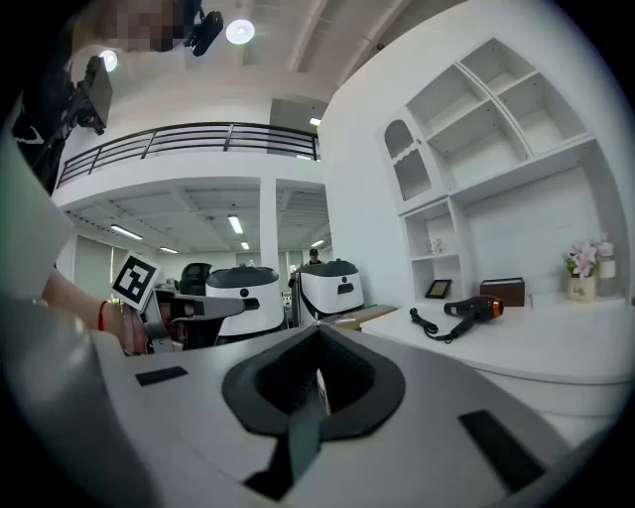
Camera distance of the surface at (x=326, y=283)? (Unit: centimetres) Around 117.9 centimetres
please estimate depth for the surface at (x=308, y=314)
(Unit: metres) Around 1.201 metres
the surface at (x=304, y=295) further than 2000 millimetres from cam No
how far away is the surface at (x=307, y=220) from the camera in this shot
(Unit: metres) Around 4.194 metres
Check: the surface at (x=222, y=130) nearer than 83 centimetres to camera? No
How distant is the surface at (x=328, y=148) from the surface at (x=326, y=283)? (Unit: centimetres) Around 206.6 centimetres
